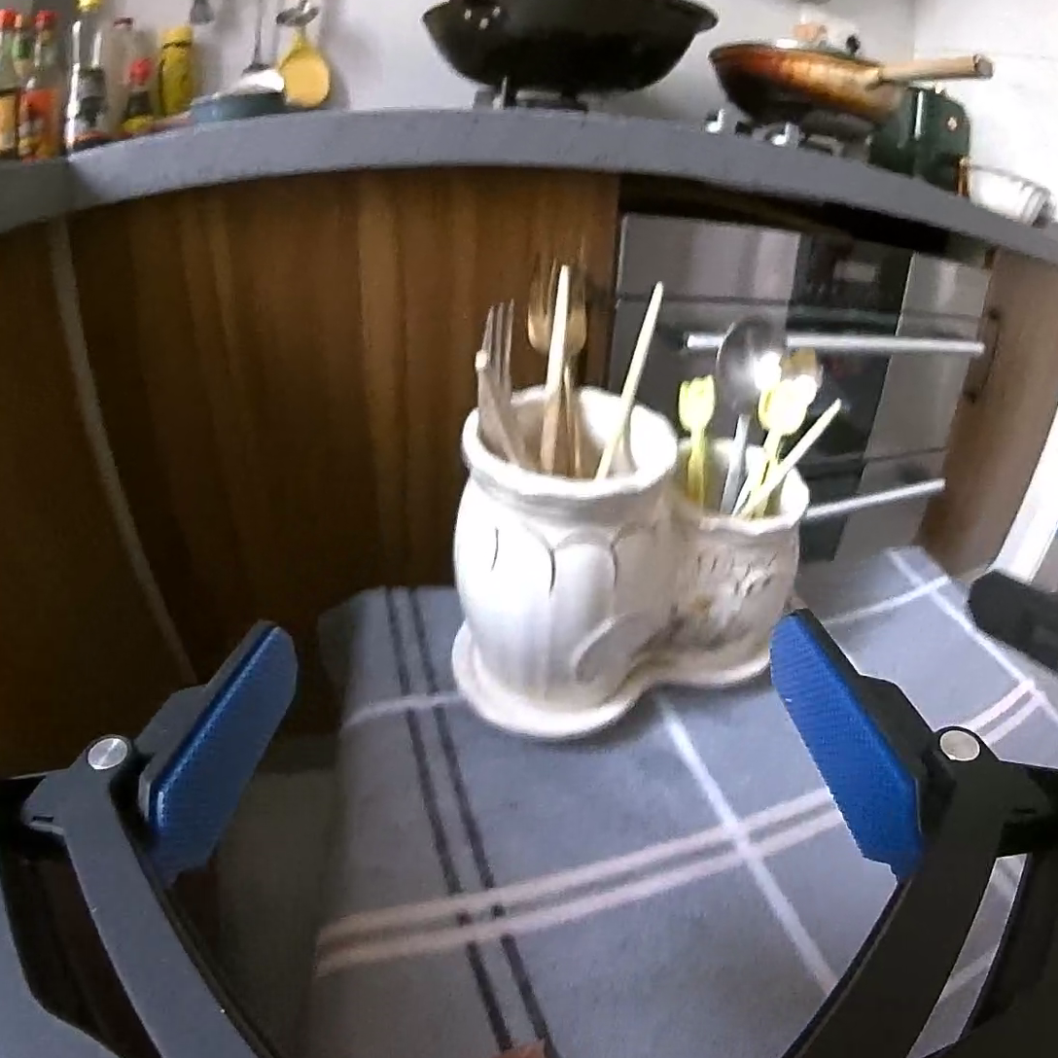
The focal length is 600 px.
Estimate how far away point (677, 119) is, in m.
0.983
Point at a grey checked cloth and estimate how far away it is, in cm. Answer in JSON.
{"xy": [651, 896], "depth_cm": 20.3}
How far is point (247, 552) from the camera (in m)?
0.535
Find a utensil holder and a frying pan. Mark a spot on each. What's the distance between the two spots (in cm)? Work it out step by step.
Utensil holder: at (564, 571), depth: about 21.9 cm
Frying pan: at (575, 26), depth: about 53.5 cm
Gap across the image: about 51.6 cm
Depth gap = 53.5 - 21.9 = 31.6 cm
Straight-line distance = sqrt(gap across the image^2 + depth gap^2) = sqrt(51.6^2 + 31.6^2) = 60.5 cm
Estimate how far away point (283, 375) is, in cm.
46.7
